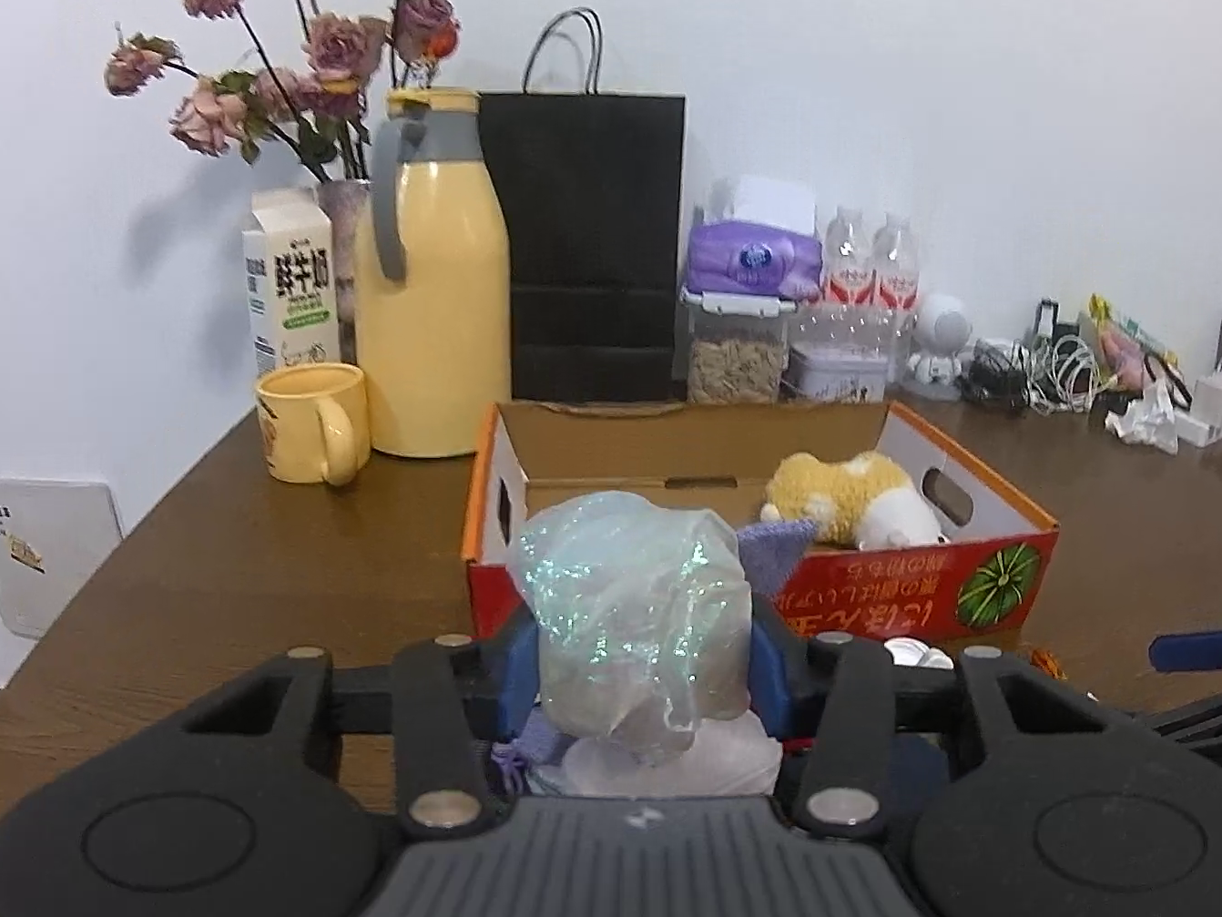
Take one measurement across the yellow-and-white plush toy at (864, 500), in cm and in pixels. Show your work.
Physical span: about 10.7 cm
Endpoints: (764, 503), (924, 499)
Apparent span = sqrt((924 - 764)^2 + (503 - 499)^2) = 160 px
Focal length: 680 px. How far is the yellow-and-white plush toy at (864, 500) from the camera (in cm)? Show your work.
Distance from the camera = focal length * physical span / apparent span = 680 * 10.7 / 160 = 45.5 cm
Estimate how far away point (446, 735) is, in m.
0.07
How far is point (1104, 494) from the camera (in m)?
0.56
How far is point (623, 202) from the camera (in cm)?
64.5
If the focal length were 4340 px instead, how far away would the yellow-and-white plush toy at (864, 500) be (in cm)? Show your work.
Distance from the camera = focal length * physical span / apparent span = 4340 * 10.7 / 160 = 290.2 cm
